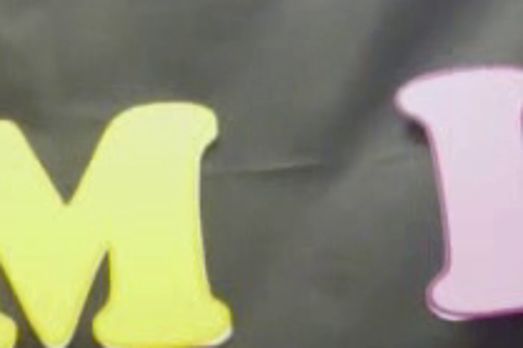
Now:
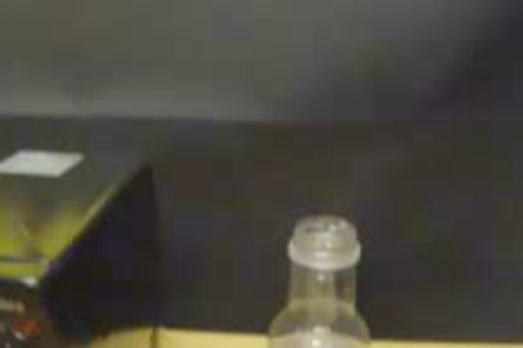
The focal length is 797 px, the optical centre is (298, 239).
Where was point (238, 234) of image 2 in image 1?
out of view
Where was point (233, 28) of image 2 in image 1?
out of view
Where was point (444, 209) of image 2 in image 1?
out of view
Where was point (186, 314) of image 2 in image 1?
out of view
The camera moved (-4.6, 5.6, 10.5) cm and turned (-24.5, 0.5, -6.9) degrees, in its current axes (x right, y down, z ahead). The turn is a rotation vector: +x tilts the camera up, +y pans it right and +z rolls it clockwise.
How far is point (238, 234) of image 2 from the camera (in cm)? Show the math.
Match in image 1: out of view, so can't triangulate
Estimated depth ≈ 78.9 cm
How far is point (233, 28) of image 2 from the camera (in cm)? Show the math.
Match in image 1: out of view, so can't triangulate
Estimated depth ≈ 72.9 cm
